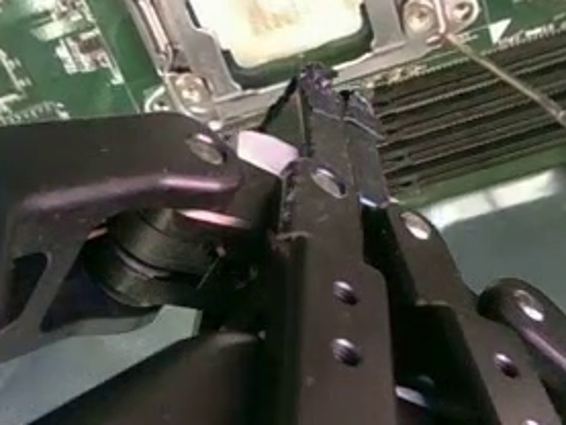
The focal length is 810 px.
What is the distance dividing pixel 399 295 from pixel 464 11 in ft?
0.476

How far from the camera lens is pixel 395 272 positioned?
113 mm

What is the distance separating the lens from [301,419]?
0.234 ft

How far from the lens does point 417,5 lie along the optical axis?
22.3 centimetres

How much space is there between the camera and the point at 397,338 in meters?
0.107

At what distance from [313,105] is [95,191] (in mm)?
64

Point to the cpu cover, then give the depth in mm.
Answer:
(150, 1), 221 mm

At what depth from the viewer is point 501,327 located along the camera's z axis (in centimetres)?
10.2

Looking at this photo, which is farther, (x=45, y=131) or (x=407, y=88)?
(x=407, y=88)

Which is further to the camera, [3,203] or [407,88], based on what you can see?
[407,88]

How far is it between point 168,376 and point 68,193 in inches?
0.97

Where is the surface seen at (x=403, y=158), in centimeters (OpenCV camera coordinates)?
(3.8, -1.7, 25.7)

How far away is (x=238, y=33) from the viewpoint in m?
0.225

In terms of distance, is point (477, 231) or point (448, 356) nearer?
point (448, 356)

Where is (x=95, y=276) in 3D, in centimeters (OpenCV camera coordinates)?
(-2.5, 0.8, 10.7)

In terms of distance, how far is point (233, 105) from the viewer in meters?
0.242

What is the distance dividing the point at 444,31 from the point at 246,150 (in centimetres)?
12.3

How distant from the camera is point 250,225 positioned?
0.376 feet
